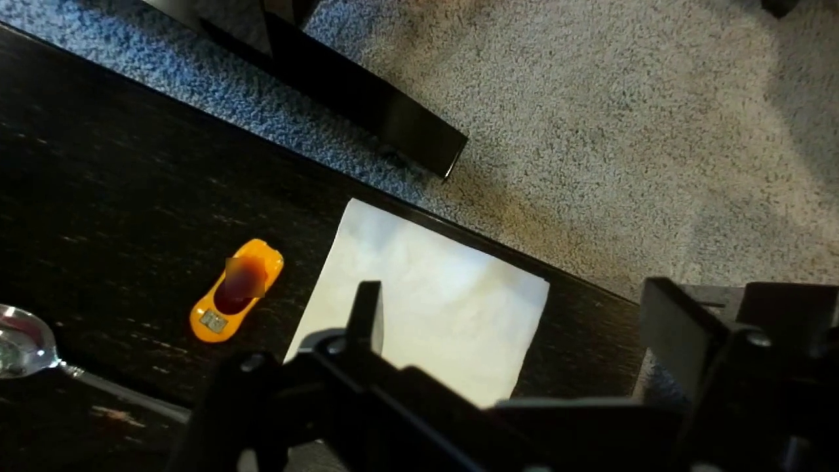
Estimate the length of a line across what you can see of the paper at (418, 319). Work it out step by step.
Real size ≈ 16.3 cm
Endpoints: (318, 279), (522, 361)
Size in the image = √((522 - 318)² + (361 - 279)²) = 220 px
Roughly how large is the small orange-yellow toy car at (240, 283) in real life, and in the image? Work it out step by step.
Real size ≈ 7.5 cm
Endpoints: (198, 337), (269, 246)
Size in the image = √((269 - 198)² + (337 - 246)²) = 115 px
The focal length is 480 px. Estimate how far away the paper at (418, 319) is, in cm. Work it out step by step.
Depth = focal length · real size / size in the image = 480 · 16.3 / 220 = 35.6 cm
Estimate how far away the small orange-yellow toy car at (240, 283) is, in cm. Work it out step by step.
Depth = focal length · real size / size in the image = 480 · 7.5 / 115 = 31.3 cm
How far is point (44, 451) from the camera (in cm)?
29.8
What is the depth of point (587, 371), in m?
0.374
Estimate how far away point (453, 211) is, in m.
0.776
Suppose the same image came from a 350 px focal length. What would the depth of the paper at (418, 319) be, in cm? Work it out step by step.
Depth = focal length · real size / size in the image = 350 · 16.3 / 220 = 25.9 cm
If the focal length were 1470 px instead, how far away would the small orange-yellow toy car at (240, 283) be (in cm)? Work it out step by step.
Depth = focal length · real size / size in the image = 1470 · 7.5 / 115 = 95.9 cm
